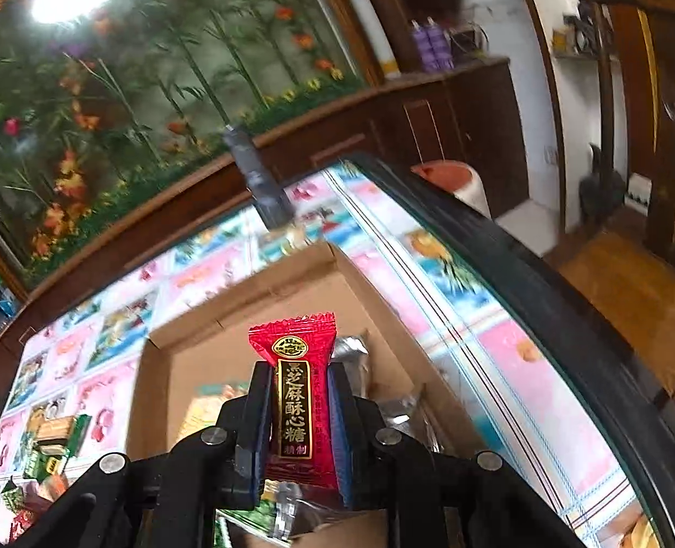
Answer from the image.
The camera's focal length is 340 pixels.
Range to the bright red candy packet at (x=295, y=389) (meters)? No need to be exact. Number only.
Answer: 0.11
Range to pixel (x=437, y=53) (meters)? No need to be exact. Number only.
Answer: 1.06
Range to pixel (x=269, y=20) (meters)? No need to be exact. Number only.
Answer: 1.00
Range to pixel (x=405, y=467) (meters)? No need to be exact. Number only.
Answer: 0.07
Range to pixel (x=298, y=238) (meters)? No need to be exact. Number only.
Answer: 0.40
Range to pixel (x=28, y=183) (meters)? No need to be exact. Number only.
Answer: 0.89
